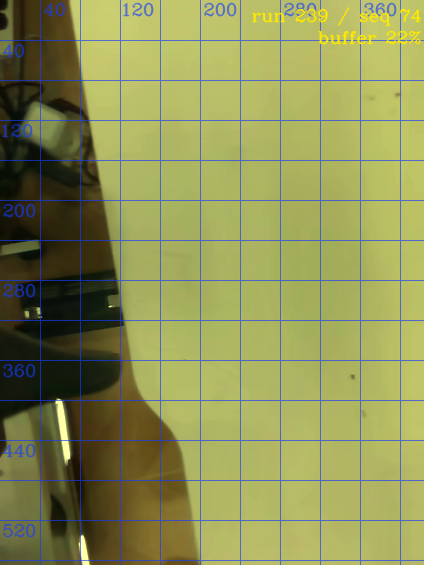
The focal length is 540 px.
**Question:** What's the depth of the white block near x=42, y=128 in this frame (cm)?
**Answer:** 109.9 cm from the camera.

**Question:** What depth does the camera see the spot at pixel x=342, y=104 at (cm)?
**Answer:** 40.1 cm or so.

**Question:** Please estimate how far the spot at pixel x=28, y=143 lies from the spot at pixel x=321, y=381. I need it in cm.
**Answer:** I'd say 93.0 cm.

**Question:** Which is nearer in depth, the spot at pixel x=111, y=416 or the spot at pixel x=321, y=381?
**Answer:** I'd say the spot at pixel x=321, y=381.

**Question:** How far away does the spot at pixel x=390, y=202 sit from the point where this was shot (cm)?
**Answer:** The spot at pixel x=390, y=202 sits about 40.5 cm away.

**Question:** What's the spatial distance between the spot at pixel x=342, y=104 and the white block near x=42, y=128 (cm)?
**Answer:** Somewhere around 84.1 cm.

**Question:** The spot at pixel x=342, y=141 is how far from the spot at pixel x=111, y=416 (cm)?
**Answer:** Close to 91.1 cm.

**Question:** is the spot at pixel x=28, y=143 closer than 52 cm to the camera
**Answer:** No

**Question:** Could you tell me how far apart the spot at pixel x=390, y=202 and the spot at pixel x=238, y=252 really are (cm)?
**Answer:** Estimated: 12.1 cm.

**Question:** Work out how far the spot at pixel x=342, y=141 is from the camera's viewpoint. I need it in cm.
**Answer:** Looks like 40.1 cm.

